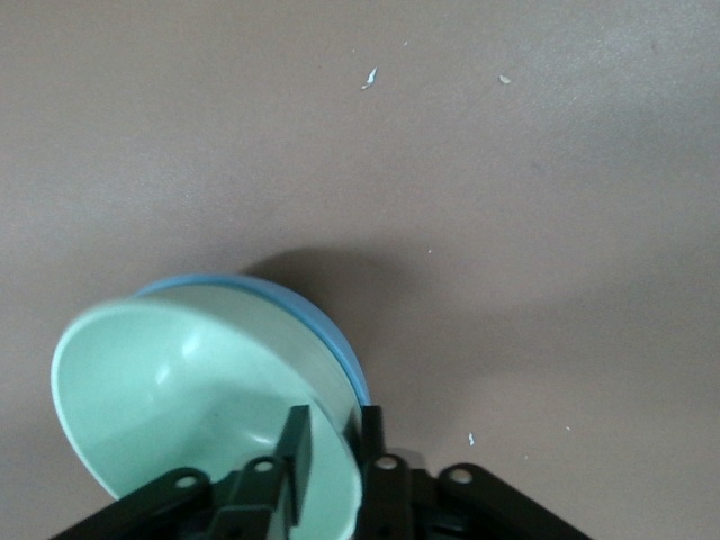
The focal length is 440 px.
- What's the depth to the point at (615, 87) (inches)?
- 7.1 inches
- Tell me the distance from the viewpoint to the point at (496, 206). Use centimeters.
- 20.0 centimeters
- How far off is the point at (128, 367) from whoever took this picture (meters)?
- 0.190 meters
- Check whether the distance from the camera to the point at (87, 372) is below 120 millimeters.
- No
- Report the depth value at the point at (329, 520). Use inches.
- 6.9 inches
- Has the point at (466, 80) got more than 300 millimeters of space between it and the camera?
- No
